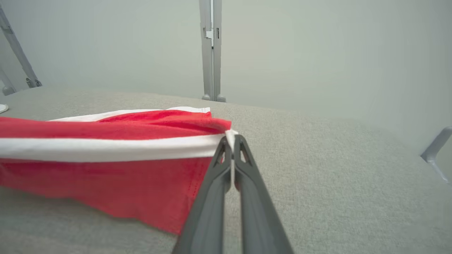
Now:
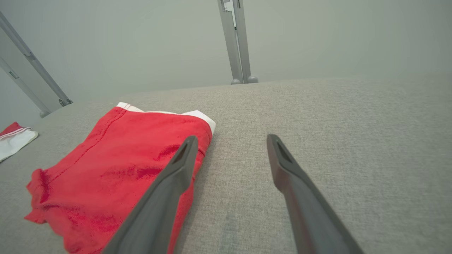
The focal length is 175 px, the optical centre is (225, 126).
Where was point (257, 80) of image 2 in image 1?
[225, 100]
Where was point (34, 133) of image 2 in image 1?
[5, 106]
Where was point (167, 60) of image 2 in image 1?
[147, 65]
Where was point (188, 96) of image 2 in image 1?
[157, 101]
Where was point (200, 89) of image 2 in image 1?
[168, 97]
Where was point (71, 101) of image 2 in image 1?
[40, 83]
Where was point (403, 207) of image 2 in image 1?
[271, 193]
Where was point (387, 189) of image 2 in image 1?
[266, 182]
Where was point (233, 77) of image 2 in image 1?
[205, 93]
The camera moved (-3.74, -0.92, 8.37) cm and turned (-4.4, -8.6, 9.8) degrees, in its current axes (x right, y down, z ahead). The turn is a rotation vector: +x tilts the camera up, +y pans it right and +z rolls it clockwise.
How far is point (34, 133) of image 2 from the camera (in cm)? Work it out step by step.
In image 1: (5, 106)
Lens distortion: too large to triangulate
Depth by eye ≈ 36.1 cm
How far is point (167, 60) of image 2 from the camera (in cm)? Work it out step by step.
In image 1: (147, 65)
Lens distortion: small
With the camera's turn undone = (147, 65) rotated by (4.4, 8.6, -9.8) degrees = (165, 65)
Disparity in y = 65 - 60 = 5 px, too small to triangulate
Depth by eye ≈ 69.7 cm
